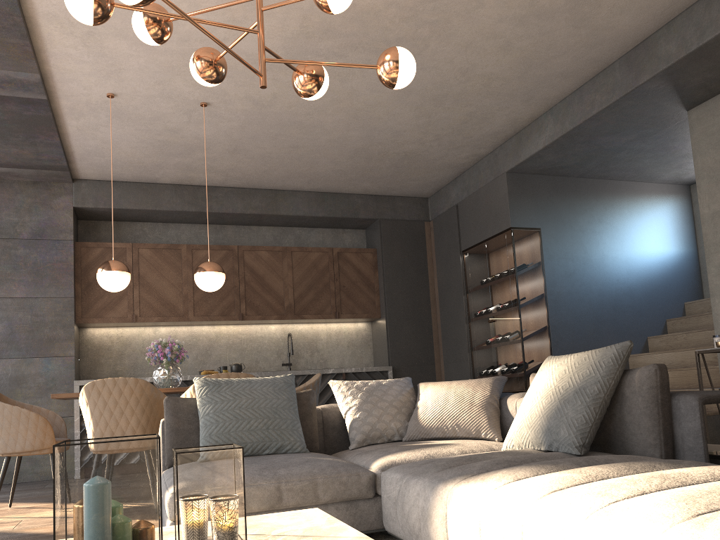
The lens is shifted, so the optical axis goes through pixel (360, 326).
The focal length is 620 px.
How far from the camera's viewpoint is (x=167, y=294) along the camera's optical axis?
6.76m

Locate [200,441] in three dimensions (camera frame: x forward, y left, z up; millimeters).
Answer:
(2942, 758, -545)

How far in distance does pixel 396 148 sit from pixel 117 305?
3341 millimetres

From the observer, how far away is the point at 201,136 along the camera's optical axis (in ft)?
18.4

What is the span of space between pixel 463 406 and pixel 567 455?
103 centimetres

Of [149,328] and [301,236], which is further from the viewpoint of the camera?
[301,236]

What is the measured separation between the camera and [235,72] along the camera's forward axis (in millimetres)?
4569

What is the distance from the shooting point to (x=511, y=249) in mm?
6140

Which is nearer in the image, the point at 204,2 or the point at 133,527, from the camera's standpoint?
the point at 133,527

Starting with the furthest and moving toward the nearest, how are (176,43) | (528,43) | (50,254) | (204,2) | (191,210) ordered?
(191,210) > (50,254) > (528,43) > (176,43) > (204,2)

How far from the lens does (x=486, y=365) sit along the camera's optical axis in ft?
21.7

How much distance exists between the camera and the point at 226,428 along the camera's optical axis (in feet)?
9.66

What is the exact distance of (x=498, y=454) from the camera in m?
2.38

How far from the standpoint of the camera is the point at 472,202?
6.80 metres

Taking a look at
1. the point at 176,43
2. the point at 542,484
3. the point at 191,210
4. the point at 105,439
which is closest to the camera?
the point at 105,439

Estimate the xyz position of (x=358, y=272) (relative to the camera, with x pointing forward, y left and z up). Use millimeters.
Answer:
(7537, 13, 661)

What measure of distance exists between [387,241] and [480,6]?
147 inches

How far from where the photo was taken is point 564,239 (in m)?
6.32

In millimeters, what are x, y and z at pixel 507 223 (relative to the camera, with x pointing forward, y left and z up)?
(6179, -1466, 1032)

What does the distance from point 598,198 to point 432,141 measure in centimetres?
191

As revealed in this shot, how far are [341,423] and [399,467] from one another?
988mm

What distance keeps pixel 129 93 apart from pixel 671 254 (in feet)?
18.5

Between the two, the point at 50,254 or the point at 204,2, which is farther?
the point at 50,254
